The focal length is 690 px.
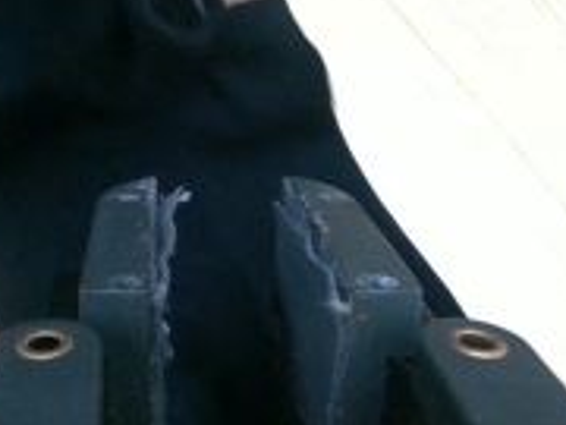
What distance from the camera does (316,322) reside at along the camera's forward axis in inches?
3.38

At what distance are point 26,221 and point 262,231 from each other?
43 millimetres

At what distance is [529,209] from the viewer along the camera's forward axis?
0.158 m

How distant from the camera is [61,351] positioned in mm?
66

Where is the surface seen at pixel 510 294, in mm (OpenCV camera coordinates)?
(45, 17, 149)

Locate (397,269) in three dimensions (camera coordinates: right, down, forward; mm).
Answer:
(12, 6, 80)

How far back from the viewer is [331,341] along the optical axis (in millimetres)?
80

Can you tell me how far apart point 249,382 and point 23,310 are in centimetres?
4.2

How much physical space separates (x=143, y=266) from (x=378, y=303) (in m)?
0.026

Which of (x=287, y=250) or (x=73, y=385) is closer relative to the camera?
(x=73, y=385)

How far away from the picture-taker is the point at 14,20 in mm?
109

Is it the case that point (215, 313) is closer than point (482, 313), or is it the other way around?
point (215, 313)

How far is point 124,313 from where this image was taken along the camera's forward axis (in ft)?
0.239

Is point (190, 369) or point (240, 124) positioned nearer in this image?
point (190, 369)

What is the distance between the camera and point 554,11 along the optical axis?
0.601ft

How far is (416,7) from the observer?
181 mm

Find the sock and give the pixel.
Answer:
(99,92)

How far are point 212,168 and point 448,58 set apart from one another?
75mm
